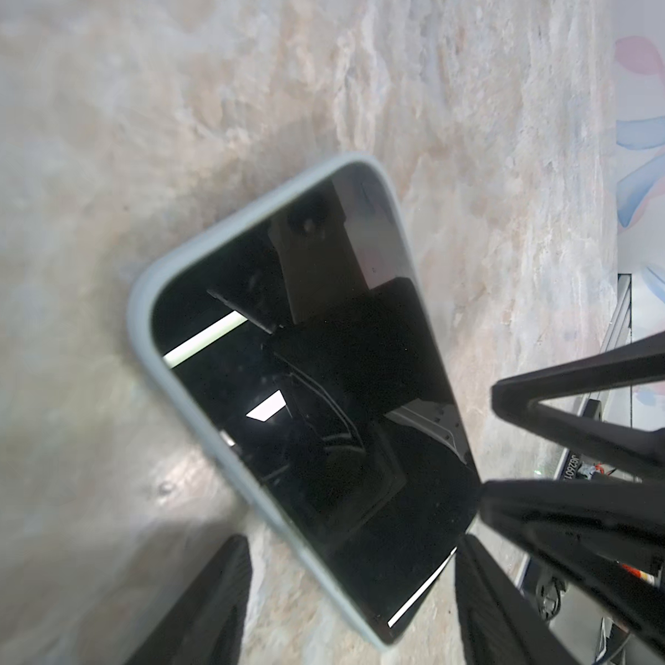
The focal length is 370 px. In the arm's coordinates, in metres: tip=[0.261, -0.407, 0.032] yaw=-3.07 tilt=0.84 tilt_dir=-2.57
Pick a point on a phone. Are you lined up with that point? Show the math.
Phone: pixel (281, 326)
Going straight down, the gripper lands at: (314, 533)
Gap right in the picture ≈ -0.012 m
Gap up in the picture ≈ 0.054 m
Picture right, in the arm's axes = (cos(yaw), sin(yaw)) = (cos(-3.07), sin(-3.07)) = (-0.997, -0.072)
Picture up, in the arm's axes = (-sin(yaw), cos(yaw)) = (0.072, -0.997)
Move = gap right × picture right + gap up × picture up = -0.012 × (-0.997, -0.072) + 0.054 × (0.072, -0.997) = (0.016, -0.053) m
Goal = tip + move = (0.261, -0.407) + (0.016, -0.053) = (0.277, -0.460) m
Length of the move = √(0.016² + (-0.053)²) = 0.055 m
Lined up (within 0.02 m)? 0.055 ≥ 0.02, so no
